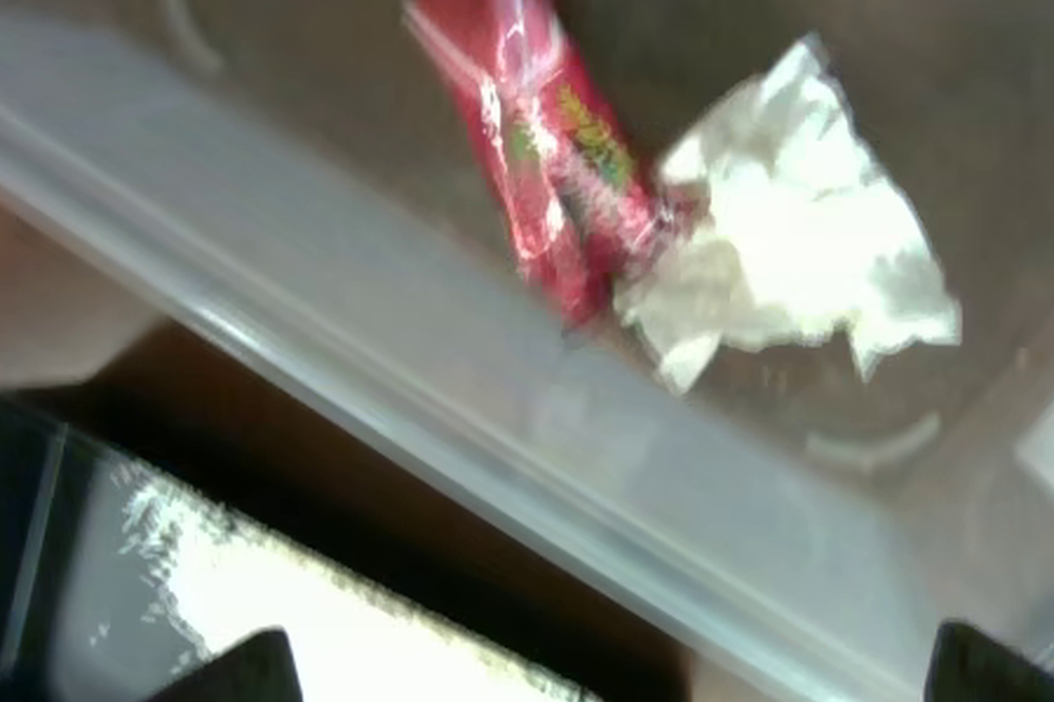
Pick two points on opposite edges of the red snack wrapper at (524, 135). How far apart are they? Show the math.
Real span ≈ 3.4 cm
Endpoints: (480, 160), (599, 95)
Span in the image = √((599 - 480)² + (160 - 95)²) = 136 px
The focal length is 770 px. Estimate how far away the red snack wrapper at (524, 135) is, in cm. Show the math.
Distance = focal length × real span / span in the image = 770 × 3.4 / 136 = 19.2 cm
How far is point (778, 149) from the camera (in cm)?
17.2
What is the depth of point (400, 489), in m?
0.258
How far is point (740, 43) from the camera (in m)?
0.206
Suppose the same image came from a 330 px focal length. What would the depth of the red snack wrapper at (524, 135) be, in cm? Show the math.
Distance = focal length × real span / span in the image = 330 × 3.4 / 136 = 8.2 cm
